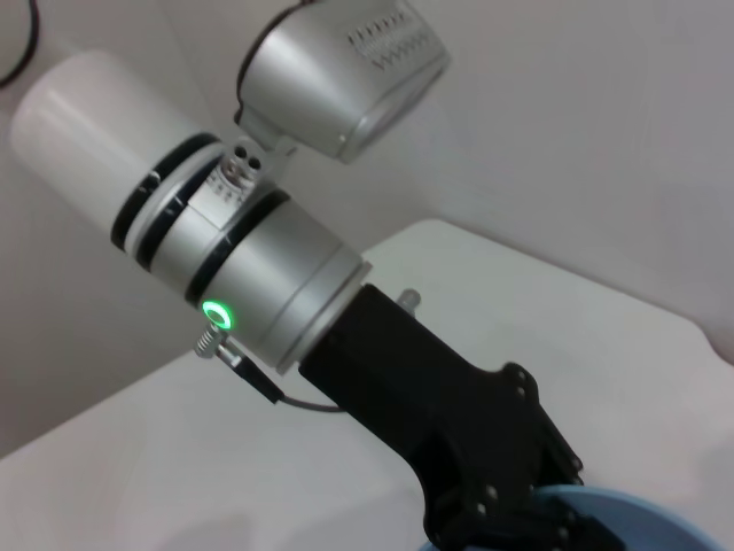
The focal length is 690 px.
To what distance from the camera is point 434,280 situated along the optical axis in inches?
27.08

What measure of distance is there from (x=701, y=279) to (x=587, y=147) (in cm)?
12.3

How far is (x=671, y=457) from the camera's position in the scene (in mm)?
444

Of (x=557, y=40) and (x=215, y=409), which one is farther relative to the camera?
(x=215, y=409)

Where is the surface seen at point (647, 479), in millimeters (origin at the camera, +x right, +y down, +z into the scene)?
(169, 125, 434)

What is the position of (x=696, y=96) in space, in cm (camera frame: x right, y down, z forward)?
(18.5, -10.4, 40.3)

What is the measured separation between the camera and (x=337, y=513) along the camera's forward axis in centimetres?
48.1

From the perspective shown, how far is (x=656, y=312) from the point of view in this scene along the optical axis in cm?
55.2

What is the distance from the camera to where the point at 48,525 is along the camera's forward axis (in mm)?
568

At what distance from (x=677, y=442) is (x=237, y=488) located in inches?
12.45

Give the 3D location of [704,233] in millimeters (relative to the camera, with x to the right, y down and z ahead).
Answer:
(220, -29, 468)

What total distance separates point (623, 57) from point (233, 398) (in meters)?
0.424

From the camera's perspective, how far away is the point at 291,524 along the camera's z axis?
0.488 meters

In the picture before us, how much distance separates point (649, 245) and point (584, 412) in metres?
0.133

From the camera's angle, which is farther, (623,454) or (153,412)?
(153,412)

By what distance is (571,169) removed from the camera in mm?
531

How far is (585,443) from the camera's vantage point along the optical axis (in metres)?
0.472

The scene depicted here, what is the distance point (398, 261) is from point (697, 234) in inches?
13.11

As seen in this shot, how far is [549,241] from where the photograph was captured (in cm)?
61.8

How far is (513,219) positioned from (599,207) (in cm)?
11.5
